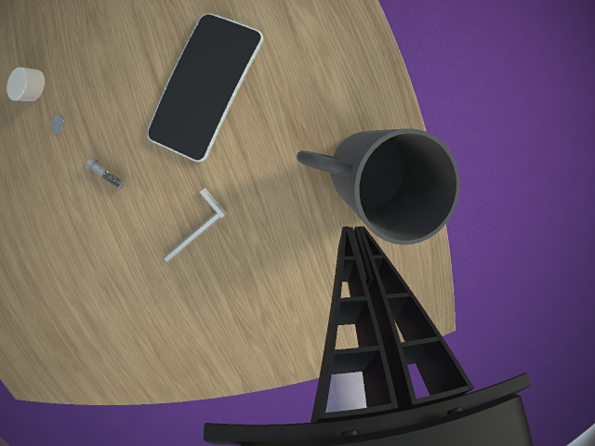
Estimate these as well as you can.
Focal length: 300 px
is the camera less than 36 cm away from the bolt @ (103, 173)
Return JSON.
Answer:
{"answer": true}
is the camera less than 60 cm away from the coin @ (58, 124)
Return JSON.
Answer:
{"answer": true}
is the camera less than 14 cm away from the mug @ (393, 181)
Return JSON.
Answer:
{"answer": false}
